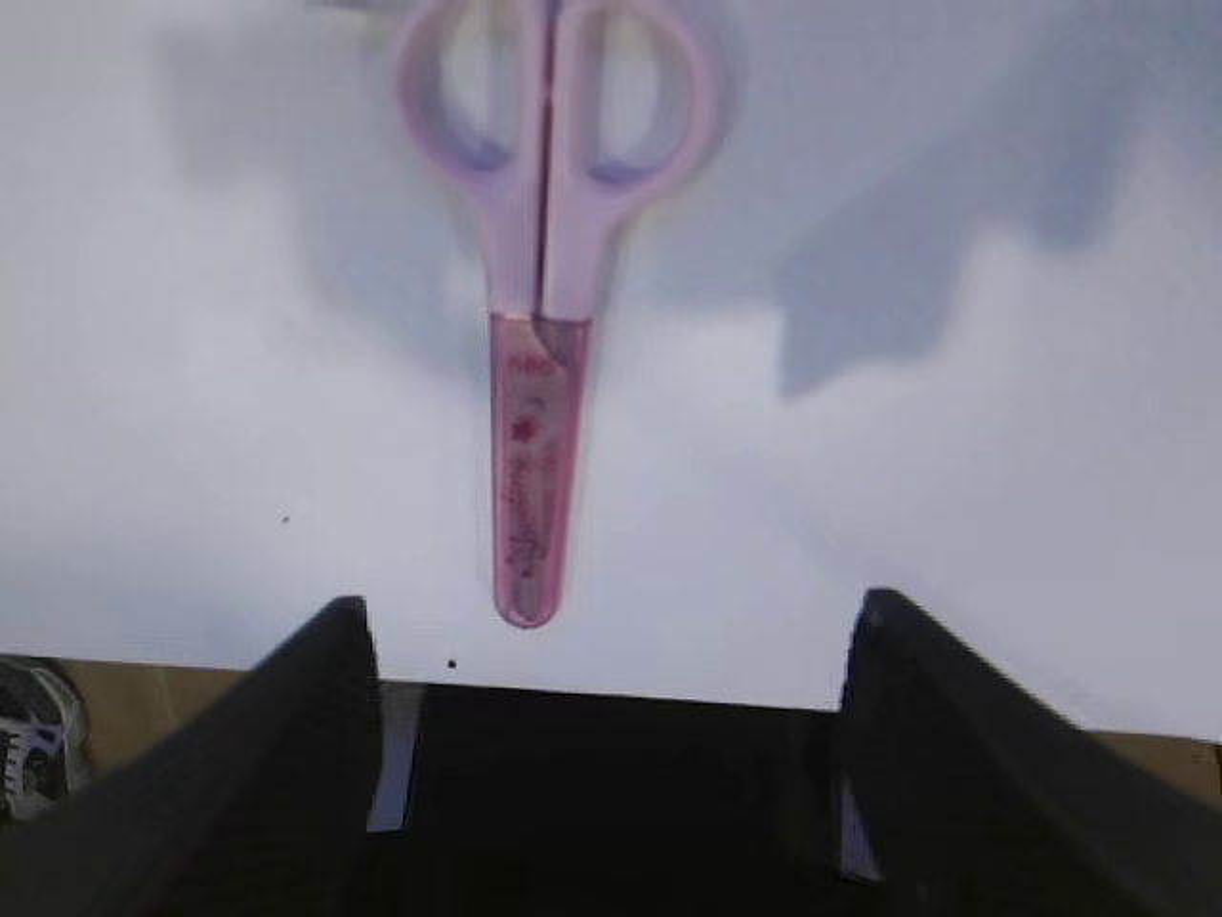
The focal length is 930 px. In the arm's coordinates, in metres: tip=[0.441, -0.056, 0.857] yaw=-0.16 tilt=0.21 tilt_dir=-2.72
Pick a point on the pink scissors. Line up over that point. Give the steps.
Pink scissors: pixel (543, 289)
Spot straight below the gripper: (660, 383)
Offset right in the picture ≈ -0.021 m
Offset up in the picture ≈ 0.019 m
Picture right, in the arm's axes = (cos(yaw), sin(yaw)) = (cos(-0.16), sin(-0.16)) = (0.987, -0.159)
Picture up, in the arm's axes = (-sin(yaw), cos(yaw)) = (0.159, 0.987)
Move = offset right * picture right + offset up * picture up = -0.021 * (0.987, -0.159) + 0.019 * (0.159, 0.987) = (-0.018, 0.022) m
Target = tip + move = (0.441, -0.056) + (-0.018, 0.022) = (0.423, -0.034) m
Length of the move = sqrt((-0.018)^2 + 0.022^2) = 0.028 m
Lined up before moving (within 0.02 m)? 0.028 >= 0.02, so no
